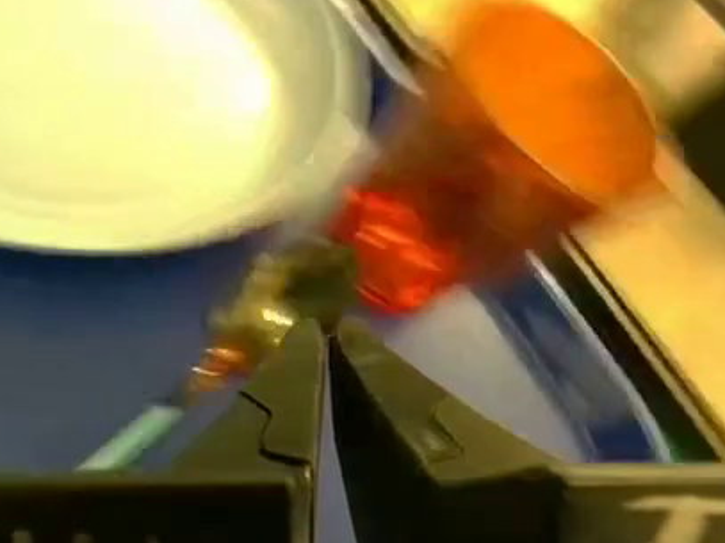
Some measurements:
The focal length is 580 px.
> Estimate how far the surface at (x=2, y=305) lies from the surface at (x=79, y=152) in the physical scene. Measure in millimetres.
75 millimetres.
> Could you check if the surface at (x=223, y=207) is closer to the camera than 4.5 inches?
No.
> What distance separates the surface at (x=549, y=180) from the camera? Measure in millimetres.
182 millimetres.
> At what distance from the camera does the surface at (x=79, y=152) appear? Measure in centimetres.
23.1 centimetres.
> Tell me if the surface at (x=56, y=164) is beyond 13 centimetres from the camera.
Yes.
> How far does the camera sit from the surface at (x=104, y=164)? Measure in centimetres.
23.4 centimetres.
